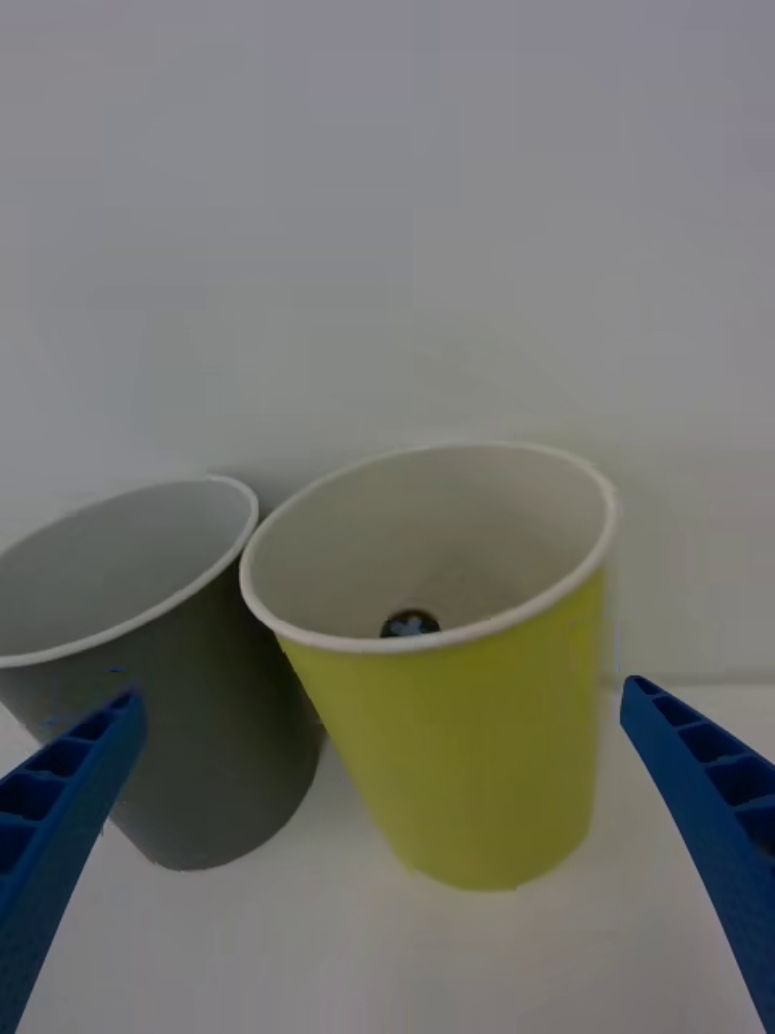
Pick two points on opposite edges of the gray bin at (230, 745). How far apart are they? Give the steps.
True size ≈ 27.6 cm
Opposite edges: (104, 501), (194, 868)
Size in the image = √((194 - 104)² + (868 - 501)²) = 378 px
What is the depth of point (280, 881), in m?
0.430
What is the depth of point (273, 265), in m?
0.396
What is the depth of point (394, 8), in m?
0.321
